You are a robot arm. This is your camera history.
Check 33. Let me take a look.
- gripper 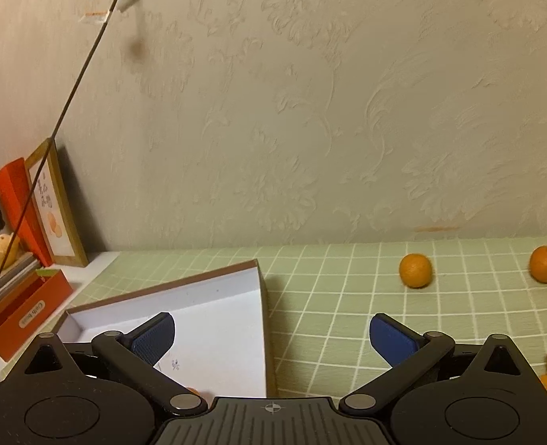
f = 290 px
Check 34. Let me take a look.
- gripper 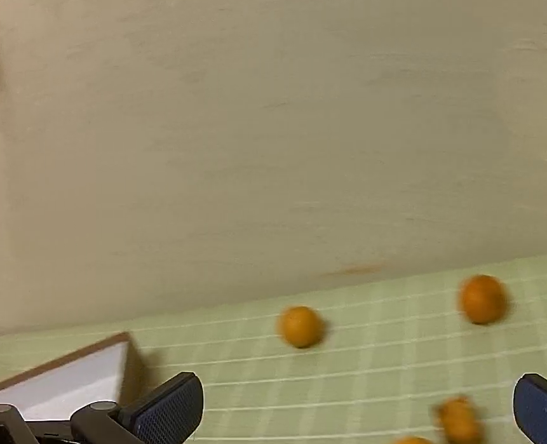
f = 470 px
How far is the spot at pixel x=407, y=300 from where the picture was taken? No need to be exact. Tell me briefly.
18 in.

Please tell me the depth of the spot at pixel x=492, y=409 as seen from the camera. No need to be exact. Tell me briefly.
Somewhere near 11 in.

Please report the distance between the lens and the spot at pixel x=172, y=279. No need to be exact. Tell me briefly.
About 24 in from the camera.

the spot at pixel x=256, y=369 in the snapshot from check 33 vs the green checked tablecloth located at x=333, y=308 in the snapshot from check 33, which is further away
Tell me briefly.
The green checked tablecloth located at x=333, y=308 in the snapshot from check 33, it's more distant.

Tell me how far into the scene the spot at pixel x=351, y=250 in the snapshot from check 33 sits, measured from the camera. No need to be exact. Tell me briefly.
Close to 16 in.

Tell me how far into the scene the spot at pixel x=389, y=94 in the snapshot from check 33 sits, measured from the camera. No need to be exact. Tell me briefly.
I'd say 13 in.

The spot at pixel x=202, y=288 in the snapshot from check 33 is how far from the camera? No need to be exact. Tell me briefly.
It's 15 in away.

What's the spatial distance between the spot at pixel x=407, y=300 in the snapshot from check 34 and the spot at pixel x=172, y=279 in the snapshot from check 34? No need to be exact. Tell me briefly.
Around 12 in.

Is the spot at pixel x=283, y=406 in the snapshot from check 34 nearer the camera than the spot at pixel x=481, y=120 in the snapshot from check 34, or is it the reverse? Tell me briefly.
It's the spot at pixel x=283, y=406 in the snapshot from check 34.

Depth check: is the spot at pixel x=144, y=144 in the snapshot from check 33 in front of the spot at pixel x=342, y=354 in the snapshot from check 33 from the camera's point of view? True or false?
false

